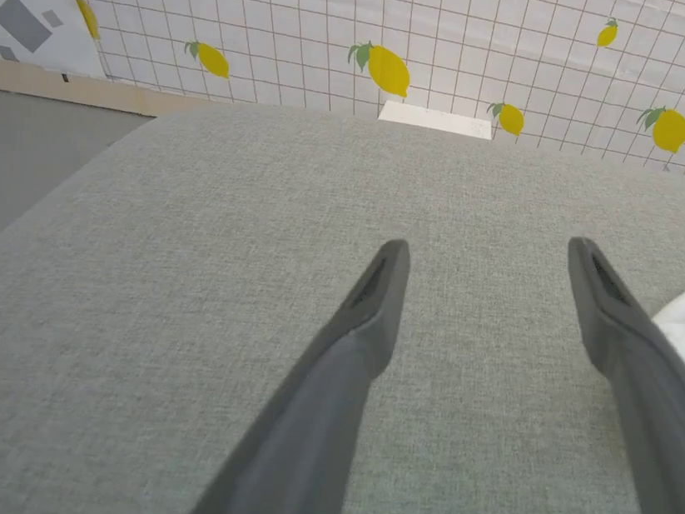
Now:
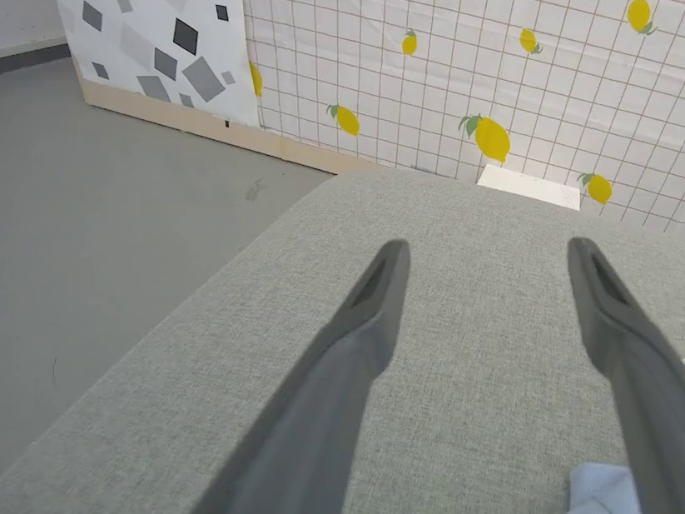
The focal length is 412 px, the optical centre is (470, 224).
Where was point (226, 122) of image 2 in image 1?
[64, 76]
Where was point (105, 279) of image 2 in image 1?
out of view
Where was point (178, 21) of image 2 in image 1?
out of view
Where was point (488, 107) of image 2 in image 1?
[378, 33]
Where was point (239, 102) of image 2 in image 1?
[73, 49]
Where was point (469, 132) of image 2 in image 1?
[361, 64]
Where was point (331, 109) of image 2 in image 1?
[190, 47]
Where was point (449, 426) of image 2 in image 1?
hidden
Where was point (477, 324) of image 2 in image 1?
[322, 290]
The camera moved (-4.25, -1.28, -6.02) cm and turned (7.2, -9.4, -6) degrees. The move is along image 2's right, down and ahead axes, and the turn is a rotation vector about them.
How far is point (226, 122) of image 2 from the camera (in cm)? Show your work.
In image 1: (64, 76)
Lens distortion: too large to triangulate
Depth ≈ 96.4 cm
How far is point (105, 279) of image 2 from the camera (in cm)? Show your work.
In image 1: out of view, so can't triangulate
Depth ≈ 63.6 cm
